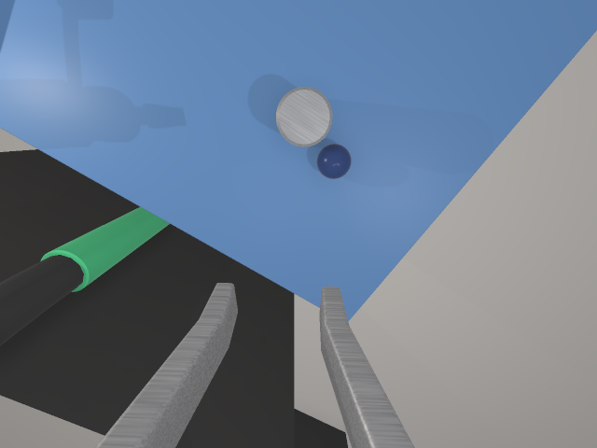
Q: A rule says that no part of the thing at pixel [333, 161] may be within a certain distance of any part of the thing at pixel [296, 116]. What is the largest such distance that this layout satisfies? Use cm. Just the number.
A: 1.7
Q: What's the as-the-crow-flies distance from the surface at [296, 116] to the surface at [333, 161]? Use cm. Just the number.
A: 10.1
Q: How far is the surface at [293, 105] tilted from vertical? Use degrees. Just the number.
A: 90
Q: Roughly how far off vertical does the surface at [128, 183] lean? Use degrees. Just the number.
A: 90
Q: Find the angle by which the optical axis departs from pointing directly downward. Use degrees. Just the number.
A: 19
